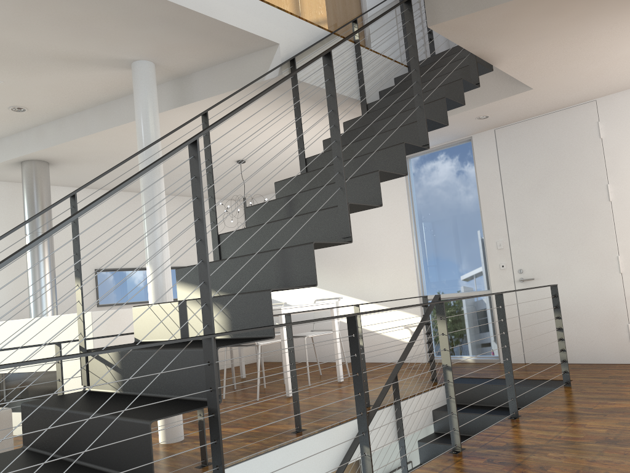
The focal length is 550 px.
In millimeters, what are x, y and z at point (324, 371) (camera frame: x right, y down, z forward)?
(101, 1274, 5755)

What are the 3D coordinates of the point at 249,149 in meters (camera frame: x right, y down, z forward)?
(-0.61, -0.93, 5.05)

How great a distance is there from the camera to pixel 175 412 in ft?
5.14

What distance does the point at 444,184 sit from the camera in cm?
558

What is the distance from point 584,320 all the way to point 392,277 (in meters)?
1.97

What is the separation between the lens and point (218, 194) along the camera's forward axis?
6.93 metres

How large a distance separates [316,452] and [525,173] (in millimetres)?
3194

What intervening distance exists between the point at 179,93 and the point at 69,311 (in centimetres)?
292

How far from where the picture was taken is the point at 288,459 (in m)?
3.06

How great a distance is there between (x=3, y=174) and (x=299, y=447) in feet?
12.6

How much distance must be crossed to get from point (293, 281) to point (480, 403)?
2.70 m

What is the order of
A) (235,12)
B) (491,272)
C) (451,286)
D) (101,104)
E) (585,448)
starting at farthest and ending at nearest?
(451,286) → (491,272) → (101,104) → (235,12) → (585,448)

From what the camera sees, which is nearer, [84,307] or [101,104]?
[101,104]

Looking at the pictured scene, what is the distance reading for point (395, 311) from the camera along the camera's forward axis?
19.4 feet

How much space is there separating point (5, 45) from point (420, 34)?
11.3 feet

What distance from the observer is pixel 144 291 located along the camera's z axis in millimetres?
6350

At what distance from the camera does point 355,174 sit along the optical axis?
286 centimetres

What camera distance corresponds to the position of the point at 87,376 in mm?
2243

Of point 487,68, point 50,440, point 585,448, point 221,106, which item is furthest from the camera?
point 221,106

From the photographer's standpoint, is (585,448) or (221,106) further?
(221,106)

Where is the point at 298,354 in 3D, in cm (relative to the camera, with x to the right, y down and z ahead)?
(-21, 131, 688)

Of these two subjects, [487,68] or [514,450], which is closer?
[514,450]

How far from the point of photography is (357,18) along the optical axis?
4077 mm
